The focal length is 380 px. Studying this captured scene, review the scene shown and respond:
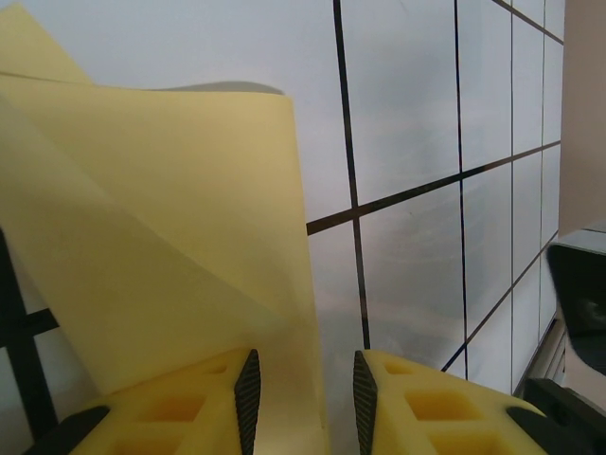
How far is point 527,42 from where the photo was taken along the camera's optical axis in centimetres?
28.8

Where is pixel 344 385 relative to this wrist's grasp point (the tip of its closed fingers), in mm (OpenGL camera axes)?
(14, -22, -41)

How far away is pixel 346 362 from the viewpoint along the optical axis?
13.5 cm

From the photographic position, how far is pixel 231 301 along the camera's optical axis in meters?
0.092

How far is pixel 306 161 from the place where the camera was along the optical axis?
113 mm

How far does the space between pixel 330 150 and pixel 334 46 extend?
0.108ft

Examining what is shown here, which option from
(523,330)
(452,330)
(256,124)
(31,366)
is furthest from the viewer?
(523,330)

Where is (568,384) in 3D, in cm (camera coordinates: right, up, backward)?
(37.3, -21.5, -51.7)

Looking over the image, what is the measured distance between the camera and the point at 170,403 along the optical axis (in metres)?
0.071

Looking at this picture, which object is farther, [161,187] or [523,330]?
[523,330]

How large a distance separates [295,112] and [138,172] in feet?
0.170

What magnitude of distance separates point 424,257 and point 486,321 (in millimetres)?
112

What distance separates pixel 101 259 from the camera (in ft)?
0.230

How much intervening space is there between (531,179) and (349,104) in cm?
26.6

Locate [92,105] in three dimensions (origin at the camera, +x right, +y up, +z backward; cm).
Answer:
(-3.9, 2.3, -6.9)

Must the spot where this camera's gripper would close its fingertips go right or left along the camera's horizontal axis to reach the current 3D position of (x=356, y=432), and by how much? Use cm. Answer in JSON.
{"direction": "right", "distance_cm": 2.0}

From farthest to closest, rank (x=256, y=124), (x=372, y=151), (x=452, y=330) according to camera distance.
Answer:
(x=452, y=330) → (x=372, y=151) → (x=256, y=124)

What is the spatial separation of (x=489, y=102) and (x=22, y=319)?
25.2 cm

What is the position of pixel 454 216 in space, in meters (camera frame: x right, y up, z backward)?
(0.083, 0.007, -0.201)

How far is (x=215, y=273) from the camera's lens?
0.288 ft

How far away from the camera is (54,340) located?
6.8 centimetres

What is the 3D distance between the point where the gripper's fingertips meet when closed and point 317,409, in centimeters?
3.7

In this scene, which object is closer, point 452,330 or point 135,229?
point 135,229

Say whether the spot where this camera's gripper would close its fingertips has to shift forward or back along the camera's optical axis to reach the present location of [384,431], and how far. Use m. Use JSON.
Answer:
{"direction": "back", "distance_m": 0.031}

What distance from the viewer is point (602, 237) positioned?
0.096 metres

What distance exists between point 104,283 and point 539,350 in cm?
45.3

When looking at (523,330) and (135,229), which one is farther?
(523,330)
